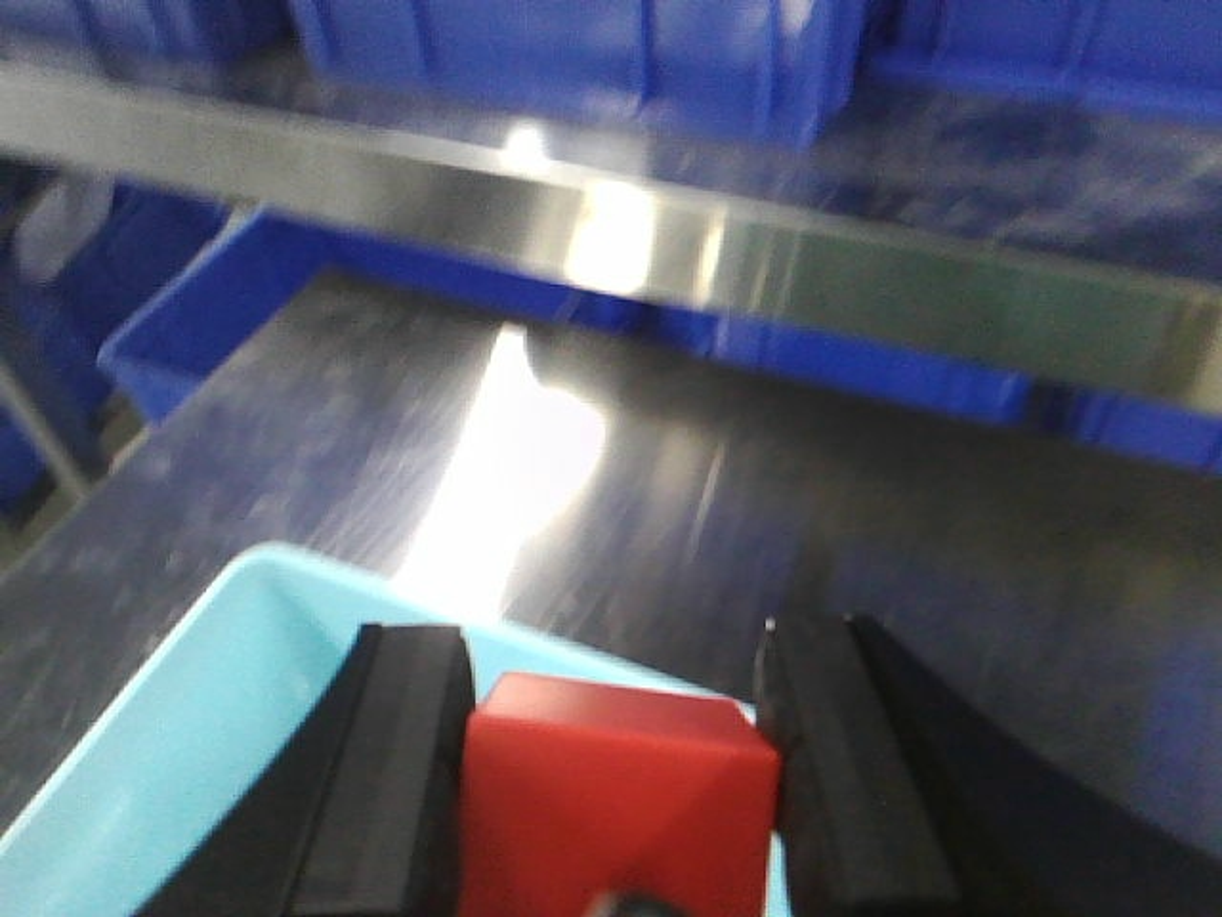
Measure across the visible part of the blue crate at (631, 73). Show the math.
True span ≈ 30.6 cm
Opposite edges: (327, 73), (852, 73)
Span in pixels = 852 - 327 = 525 px
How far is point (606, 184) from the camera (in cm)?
45.9
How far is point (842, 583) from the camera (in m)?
0.42
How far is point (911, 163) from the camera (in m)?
0.48
